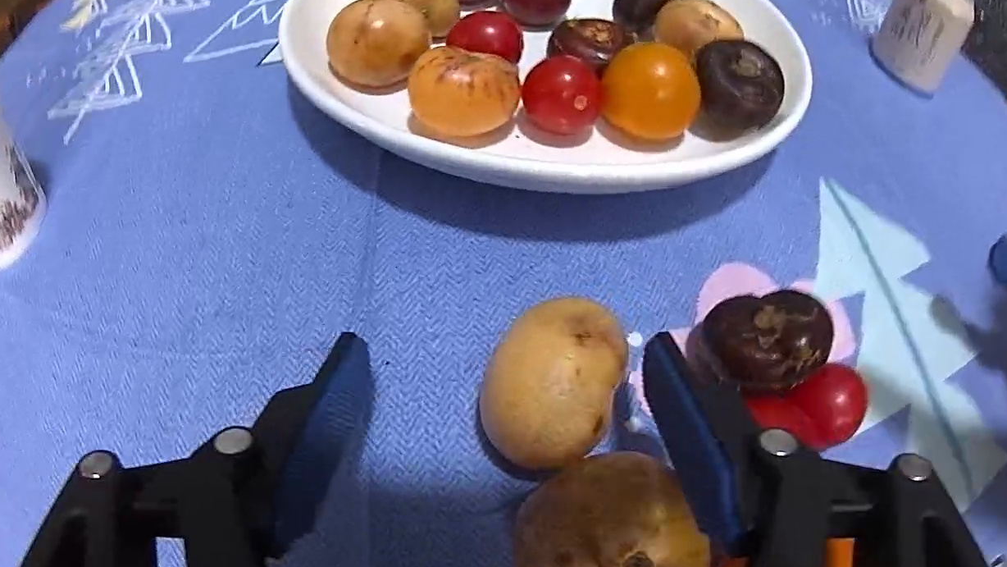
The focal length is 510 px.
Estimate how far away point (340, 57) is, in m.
0.194
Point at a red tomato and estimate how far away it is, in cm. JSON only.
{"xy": [559, 91], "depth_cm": 17.8}
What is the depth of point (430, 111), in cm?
17.3
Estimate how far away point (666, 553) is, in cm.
8.2
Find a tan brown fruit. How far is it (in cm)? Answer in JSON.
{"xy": [609, 547], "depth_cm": 8.3}
